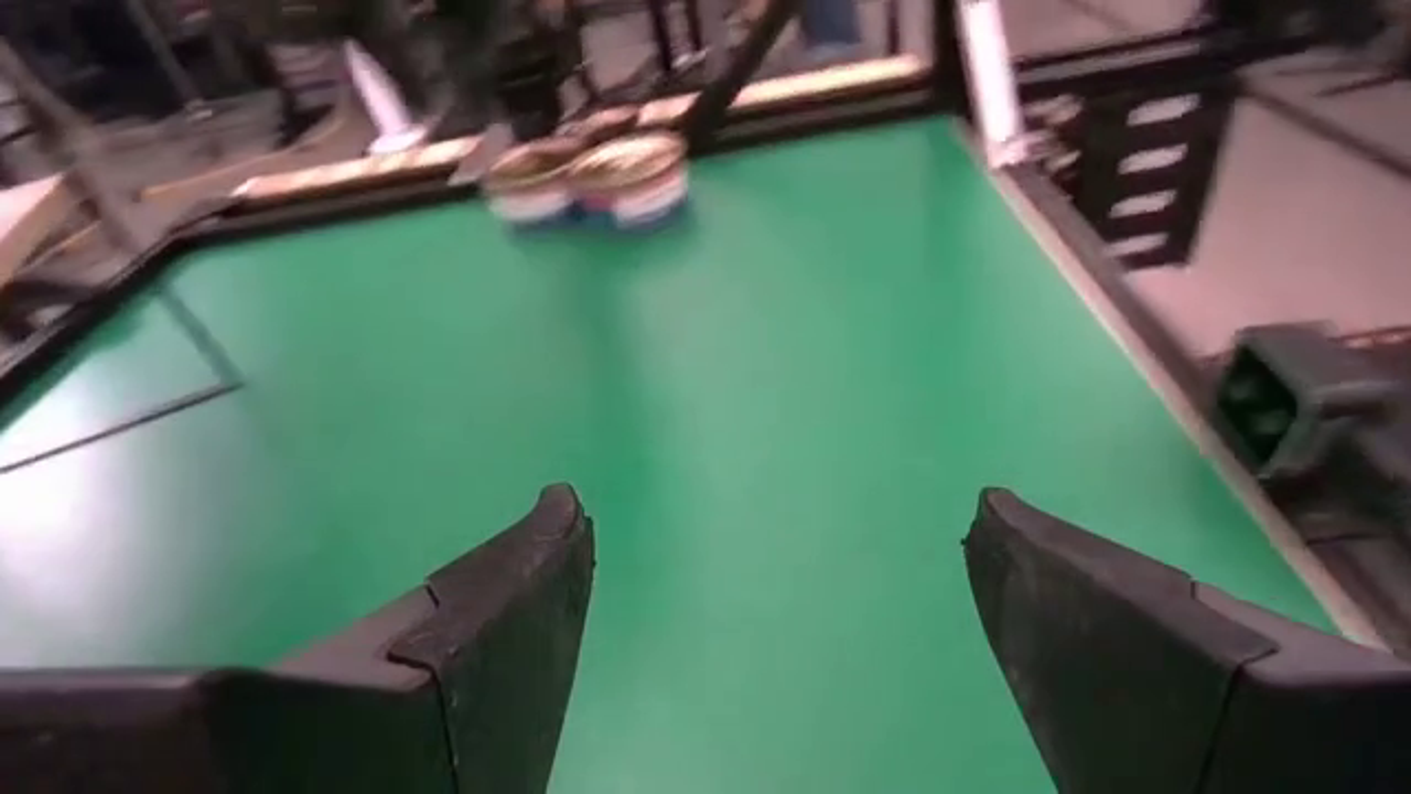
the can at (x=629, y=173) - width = 0.085 m
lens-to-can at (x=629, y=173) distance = 0.518 m
